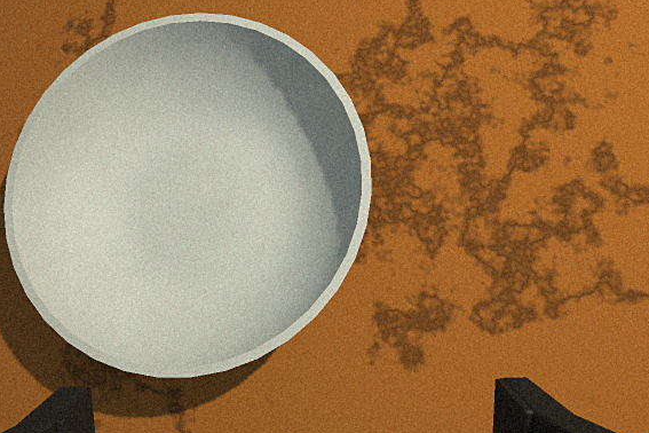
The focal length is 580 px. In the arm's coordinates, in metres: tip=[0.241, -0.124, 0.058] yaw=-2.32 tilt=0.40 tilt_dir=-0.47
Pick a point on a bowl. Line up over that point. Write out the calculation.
Bowl: at (188, 195)
Where the gripper would land: (310, 401)
Offset right in the picture ≈ -0.043 m
Offset up in the picture ≈ 0.077 m
Picture right, in the arm's axes = (cos(yaw), sin(yaw)) = (cos(-2.32), sin(-2.32)) = (-0.681, -0.732)
Picture up, in the arm's axes = (-sin(yaw), cos(yaw)) = (0.732, -0.681)
Move = offset right · picture right + offset up · picture up = -0.043 · (-0.681, -0.732) + 0.077 · (0.732, -0.681) = (0.086, -0.021) m
New position = tip + move = (0.241, -0.124) + (0.086, -0.021) = (0.327, -0.145) m
Distance to move = √(0.086² + (-0.021)²) = 0.089 m
Lined up before the move (within 0.02 m)? 0.089 ≥ 0.02, so no
